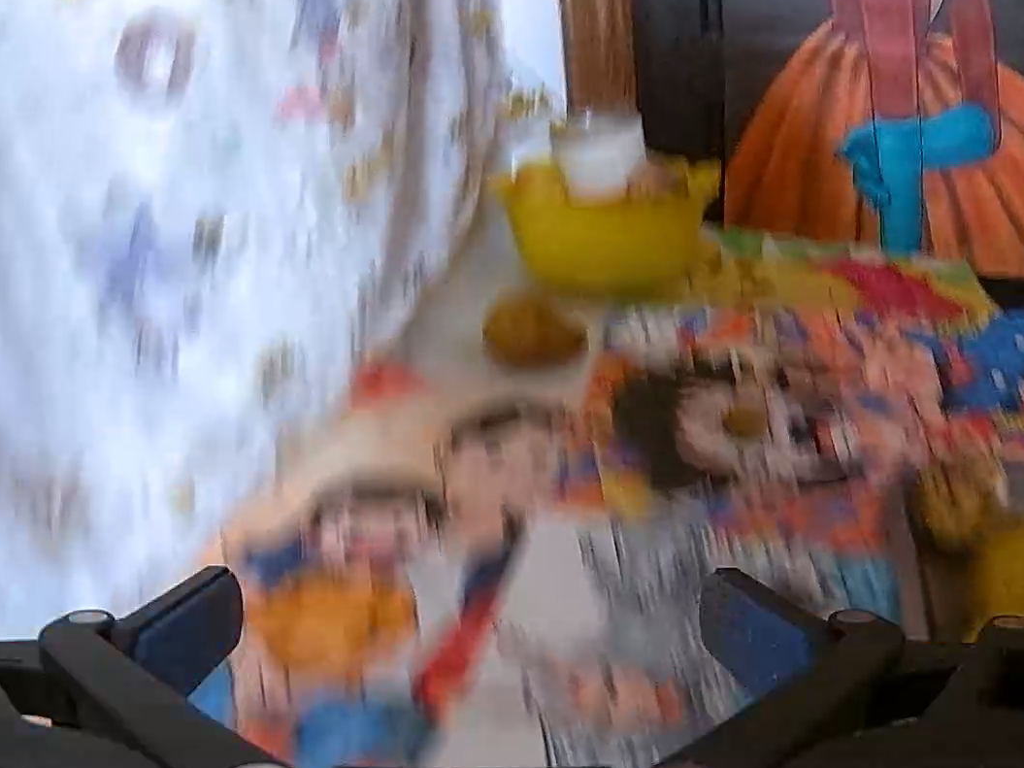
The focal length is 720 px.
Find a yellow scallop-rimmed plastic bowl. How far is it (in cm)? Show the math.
Position in the image: (629, 244)
Endpoints: (512, 230), (699, 228)
Apparent span = √((699 − 512)² + (230 − 228)²) = 187 px
Real span ≈ 16.6 cm
Distance = focal length × real span ÷ apparent span = 720 × 16.6 ÷ 187 = 63.9 cm
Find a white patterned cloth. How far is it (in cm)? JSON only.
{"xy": [95, 69], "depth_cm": 20.6}
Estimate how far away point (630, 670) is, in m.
0.27
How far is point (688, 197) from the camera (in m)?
0.56
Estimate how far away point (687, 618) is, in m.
0.29
